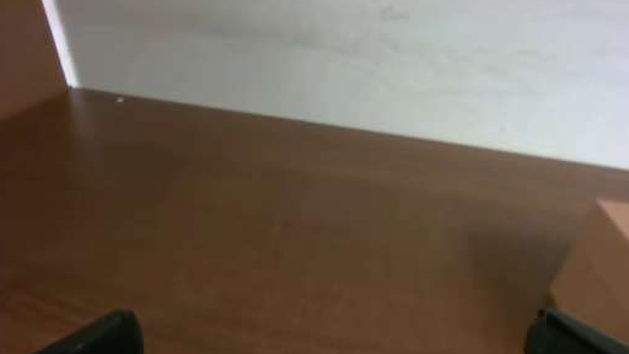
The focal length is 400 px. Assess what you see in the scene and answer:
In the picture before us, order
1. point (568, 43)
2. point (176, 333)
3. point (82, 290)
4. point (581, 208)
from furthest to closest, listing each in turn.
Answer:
point (568, 43) → point (581, 208) → point (82, 290) → point (176, 333)

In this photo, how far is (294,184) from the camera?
476mm

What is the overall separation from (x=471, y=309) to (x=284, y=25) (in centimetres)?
44.8

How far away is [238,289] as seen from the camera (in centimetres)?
33.2

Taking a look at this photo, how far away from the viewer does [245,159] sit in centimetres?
52.3

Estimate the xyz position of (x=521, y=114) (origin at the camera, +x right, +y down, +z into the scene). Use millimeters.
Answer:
(297, -89, 554)

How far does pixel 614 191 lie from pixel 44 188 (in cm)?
69.2

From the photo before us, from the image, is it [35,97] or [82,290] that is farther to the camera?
[35,97]

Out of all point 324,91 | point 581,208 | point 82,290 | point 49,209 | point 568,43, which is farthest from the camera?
point 324,91

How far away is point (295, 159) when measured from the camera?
530mm

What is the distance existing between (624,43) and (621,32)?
0.051 ft

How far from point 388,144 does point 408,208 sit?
159 mm

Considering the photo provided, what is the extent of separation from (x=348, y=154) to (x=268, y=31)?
21.4cm

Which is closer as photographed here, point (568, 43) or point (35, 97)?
point (568, 43)

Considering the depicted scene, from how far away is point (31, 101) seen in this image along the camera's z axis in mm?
637

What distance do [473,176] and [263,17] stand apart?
0.37 metres

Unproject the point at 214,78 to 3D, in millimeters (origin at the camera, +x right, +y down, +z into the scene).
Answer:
(-156, -155, 643)

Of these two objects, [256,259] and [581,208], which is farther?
[581,208]

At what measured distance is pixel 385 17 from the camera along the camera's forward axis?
536 mm

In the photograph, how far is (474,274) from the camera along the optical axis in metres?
0.36

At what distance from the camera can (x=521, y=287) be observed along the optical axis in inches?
13.62

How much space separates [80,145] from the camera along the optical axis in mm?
533

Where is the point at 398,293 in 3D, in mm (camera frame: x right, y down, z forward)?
(72, 99, 335)
